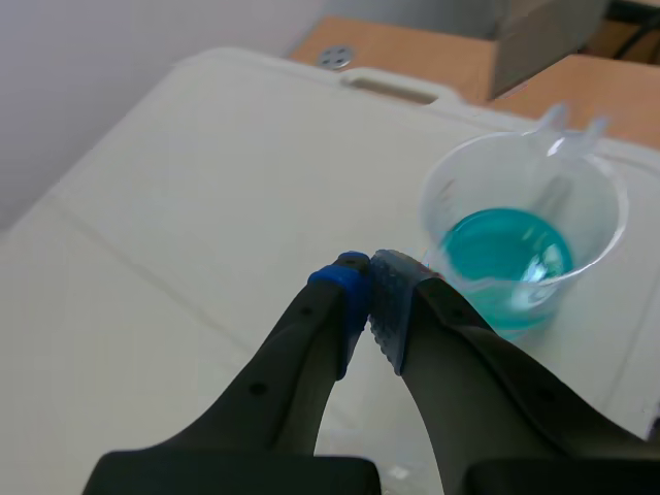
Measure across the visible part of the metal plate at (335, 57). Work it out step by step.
True size ≈ 6.8 cm
Opposite edges: (318, 57), (352, 57)
Size in pixels = 352 - 318 = 34 px
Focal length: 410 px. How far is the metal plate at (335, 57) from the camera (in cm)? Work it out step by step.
Distance = focal length × true size / size in pixels = 410 × 6.8 / 34 = 82.0 cm
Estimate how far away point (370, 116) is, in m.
0.391
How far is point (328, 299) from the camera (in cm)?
10.0
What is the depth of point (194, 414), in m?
0.283
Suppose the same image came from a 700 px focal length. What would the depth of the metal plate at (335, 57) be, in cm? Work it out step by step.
Distance = focal length × true size / size in pixels = 700 × 6.8 / 34 = 140.0 cm
